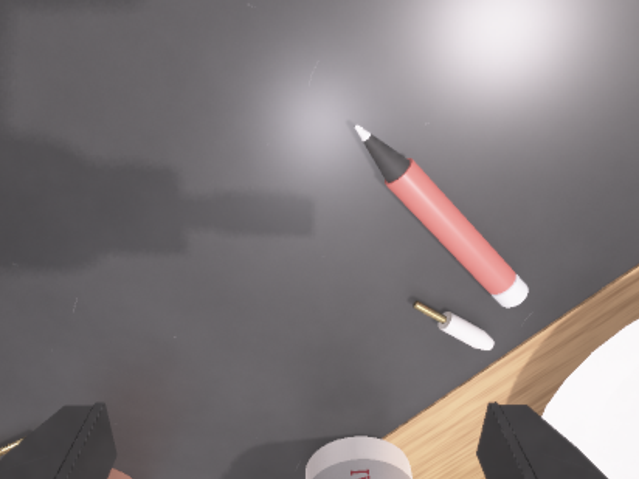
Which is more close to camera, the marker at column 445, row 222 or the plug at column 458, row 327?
The marker
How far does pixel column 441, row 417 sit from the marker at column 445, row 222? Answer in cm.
12.4 centimetres
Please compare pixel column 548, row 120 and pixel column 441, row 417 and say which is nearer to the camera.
Pixel column 548, row 120
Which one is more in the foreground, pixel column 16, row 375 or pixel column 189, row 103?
Pixel column 189, row 103
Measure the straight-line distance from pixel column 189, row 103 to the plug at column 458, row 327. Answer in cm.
15.3 centimetres
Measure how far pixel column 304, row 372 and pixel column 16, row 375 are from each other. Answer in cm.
14.8 centimetres
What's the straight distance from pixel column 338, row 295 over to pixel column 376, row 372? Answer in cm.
5.2 centimetres
